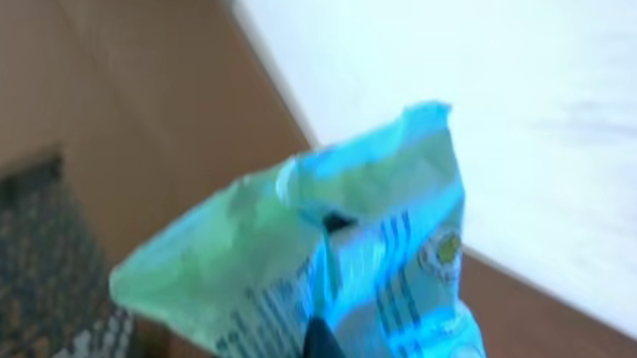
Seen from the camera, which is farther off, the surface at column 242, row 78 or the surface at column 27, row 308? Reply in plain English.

It would be the surface at column 242, row 78.

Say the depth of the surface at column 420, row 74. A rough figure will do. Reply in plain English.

About 0.37 meters.

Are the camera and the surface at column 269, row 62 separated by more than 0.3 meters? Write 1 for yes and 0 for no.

1

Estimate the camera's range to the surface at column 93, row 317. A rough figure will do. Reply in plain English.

0.47 meters or so.

